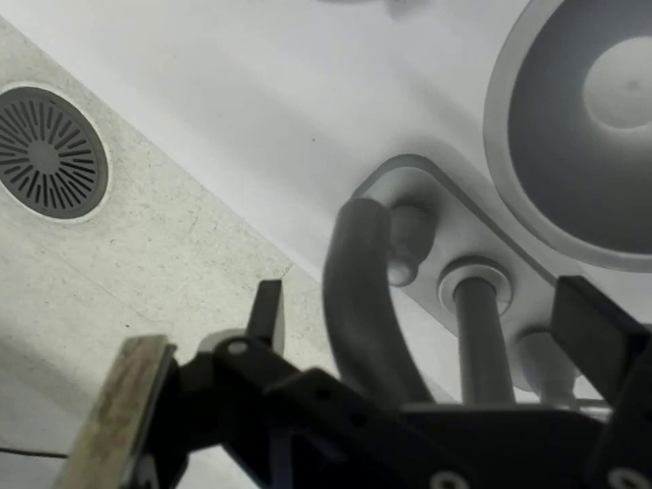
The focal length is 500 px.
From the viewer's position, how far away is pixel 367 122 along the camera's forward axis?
0.899ft

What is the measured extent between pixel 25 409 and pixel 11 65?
1.041 meters

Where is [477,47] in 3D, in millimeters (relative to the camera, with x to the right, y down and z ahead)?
(75, -98, 246)

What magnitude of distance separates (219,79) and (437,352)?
217 mm

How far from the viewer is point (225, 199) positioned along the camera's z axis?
0.314 metres

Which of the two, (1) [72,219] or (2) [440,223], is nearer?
(2) [440,223]

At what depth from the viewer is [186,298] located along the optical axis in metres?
1.187

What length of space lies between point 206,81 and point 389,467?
0.846 feet

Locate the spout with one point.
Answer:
(362,298)

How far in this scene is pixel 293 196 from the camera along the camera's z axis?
302 mm

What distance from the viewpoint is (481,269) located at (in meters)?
0.266

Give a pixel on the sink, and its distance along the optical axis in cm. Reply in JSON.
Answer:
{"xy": [575, 184], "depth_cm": 25.8}

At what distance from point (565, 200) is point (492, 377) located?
0.104m

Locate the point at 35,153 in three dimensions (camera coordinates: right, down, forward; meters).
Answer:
(-0.643, -0.203, 1.118)

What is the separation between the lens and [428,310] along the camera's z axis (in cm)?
29.2

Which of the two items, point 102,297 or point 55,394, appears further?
point 55,394

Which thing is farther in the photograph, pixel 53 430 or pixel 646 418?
pixel 53 430

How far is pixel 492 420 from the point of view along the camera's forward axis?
9.5cm

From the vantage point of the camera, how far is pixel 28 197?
3.856 ft
